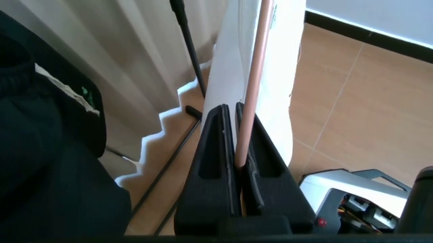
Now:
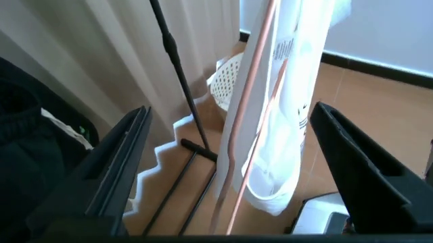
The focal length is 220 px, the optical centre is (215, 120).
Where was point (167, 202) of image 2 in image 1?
[169, 167]
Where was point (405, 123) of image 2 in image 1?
[420, 105]
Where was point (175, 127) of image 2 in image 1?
[179, 93]
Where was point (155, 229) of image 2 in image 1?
[157, 191]
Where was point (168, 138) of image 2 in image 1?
[173, 103]
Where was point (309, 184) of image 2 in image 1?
[311, 159]
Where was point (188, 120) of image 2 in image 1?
[192, 86]
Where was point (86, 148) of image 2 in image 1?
[87, 110]
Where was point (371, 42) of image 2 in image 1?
[399, 12]
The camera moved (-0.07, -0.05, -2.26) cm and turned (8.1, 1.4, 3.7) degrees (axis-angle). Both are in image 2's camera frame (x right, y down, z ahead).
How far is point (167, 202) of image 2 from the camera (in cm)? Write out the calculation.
Same point in image 1: (169, 167)
Lens distortion: small
Corrected for the turn = (169, 167) rotated by (-8.1, -1.4, -3.7) degrees = (166, 204)
Disparity in y = 204 - 202 = 2 px, too small to triangulate
Depth: about 118.9 cm
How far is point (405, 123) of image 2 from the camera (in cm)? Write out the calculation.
Same point in image 1: (420, 105)
Lens distortion: small
Corrected for the turn = (420, 105) rotated by (-8.1, -1.4, -3.7) degrees = (409, 123)
Disparity in x = 409 - 405 = 4 px, too small to triangulate
Depth: about 122.4 cm
